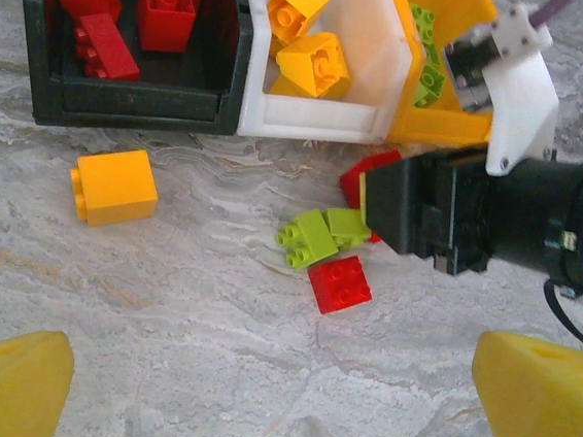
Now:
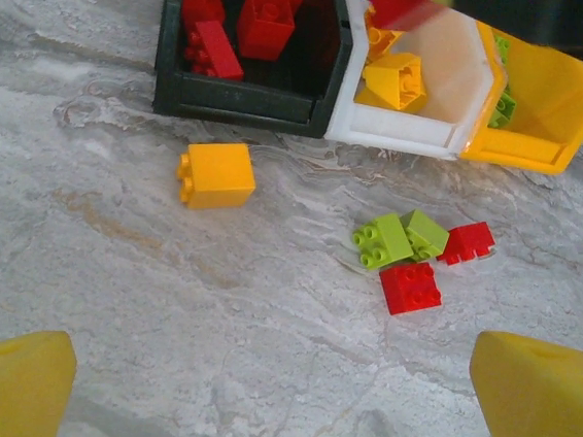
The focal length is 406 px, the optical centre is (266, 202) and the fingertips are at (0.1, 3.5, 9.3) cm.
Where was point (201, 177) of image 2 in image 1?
[94, 193]
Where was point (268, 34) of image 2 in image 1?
[167, 24]
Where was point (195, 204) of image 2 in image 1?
[95, 221]
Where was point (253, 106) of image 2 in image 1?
[152, 107]
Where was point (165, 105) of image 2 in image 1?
[48, 115]
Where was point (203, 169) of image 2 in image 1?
[96, 184]
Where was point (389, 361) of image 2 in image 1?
[322, 363]
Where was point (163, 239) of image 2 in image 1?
[62, 263]
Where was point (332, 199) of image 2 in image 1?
[253, 198]
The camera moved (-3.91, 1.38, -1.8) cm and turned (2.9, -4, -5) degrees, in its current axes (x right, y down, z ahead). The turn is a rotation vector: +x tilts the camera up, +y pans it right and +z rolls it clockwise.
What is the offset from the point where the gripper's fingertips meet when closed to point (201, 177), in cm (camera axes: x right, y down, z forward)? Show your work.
Same point in image 1: (94, 193)
Lens distortion: small
Corrected for the turn = (94, 193) rotated by (-2.9, 4, 5) degrees = (127, 200)
Disparity in x = 127 - 201 = -74 px
Pixels from centre = 127 - 266 = -139 px
Depth = (focal length * move right - pixels from centre * move ahead) / disparity = (406 * (-3.91) - (-139) * (-1.8)) / (-74) = (-1587.46 - 250.2) / (-74) = -1837.66 / (-74) = 24.8 cm
Right of the camera = (x - centre x) * depth / focal length = (201 - 266) * 24.8 / 406 = -4.0 cm
Down from the camera = (y - centre y) * depth / focal length = (177 - 202) * 24.8 / 406 = -1.5 cm
From the fingertips = (right, down, depth) - fingertips = (-4.0, -1.5, 24.8) - (0.1, 3.5, 9.3) = (-4.1, -5.0, 15.5) cm
If I closed now, would that point be between the fingertips? no
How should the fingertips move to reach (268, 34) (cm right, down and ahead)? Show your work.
Same point in image 1: (167, 24)
Lens distortion: small
Corrected for the turn = (167, 24) rotated by (-2.9, 4, 5) degrees = (213, 44)
Disparity in x = 213 - 268 = -55 px
Pixels from centre = 213 - 266 = -53 px
Depth = (focal length * move right - pixels from centre * move ahead) / disparity = (406 * (-3.91) - (-53) * (-1.8)) / (-55) = (-1587.46 - 95.4) / (-55) = -1682.86 / (-55) = 30.6 cm
Right of the camera = (x - centre x) * depth / focal length = (268 - 266) * 30.6 / 406 = 0.2 cm
Down from the camera = (y - centre y) * depth / focal length = (34 - 202) * 30.6 / 406 = -12.7 cm
From the fingertips = (right, down, depth) - fingertips = (0.2, -12.7, 30.6) - (0.1, 3.5, 9.3) = (0.1, -16.2, 21.3) cm
If I closed now, would that point be between the fingertips? no
